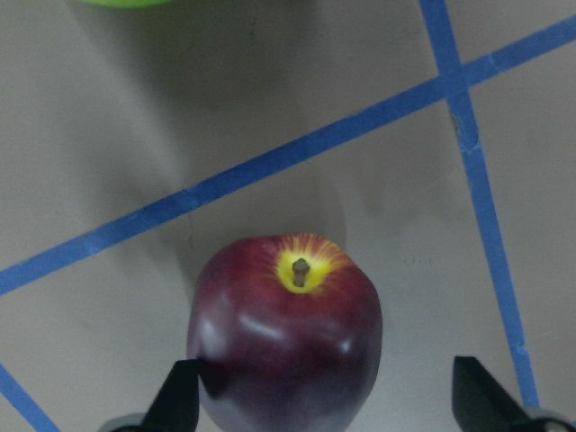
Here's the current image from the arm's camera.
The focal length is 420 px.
* **the red speckled apple near <284, 332> up/down offset (gripper frame):** 1in up.
* **the red speckled apple near <284, 332> lateral side:** Left.
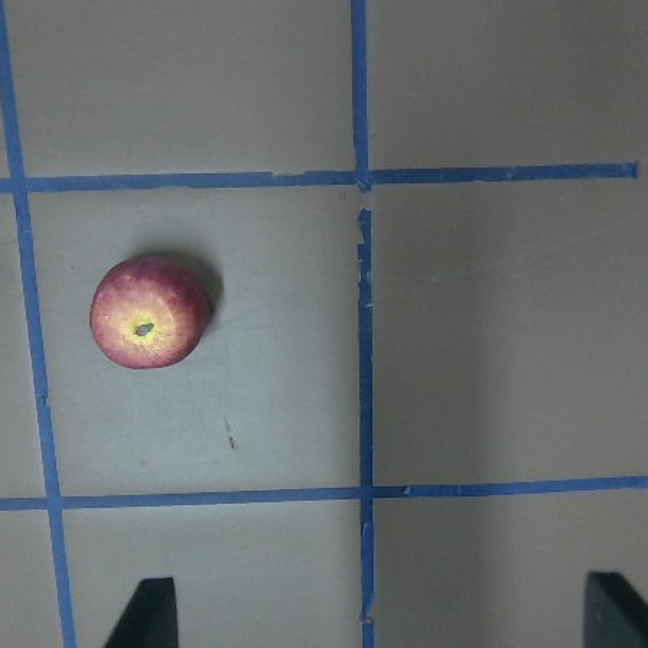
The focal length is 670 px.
* **the red speckled apple near <152, 309> up/down offset (gripper frame):** 2in up.
* **the red speckled apple near <152, 309> lateral side:** Left.
